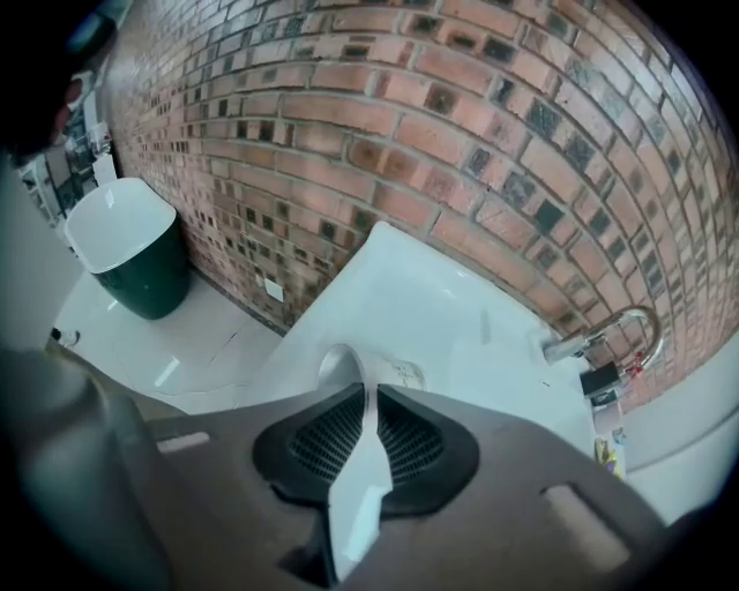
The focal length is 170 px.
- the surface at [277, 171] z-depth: 0.328 metres
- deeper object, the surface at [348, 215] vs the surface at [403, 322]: The surface at [348, 215]
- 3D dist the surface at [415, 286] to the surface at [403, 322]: 0.074 metres
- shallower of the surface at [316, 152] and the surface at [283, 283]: The surface at [316, 152]
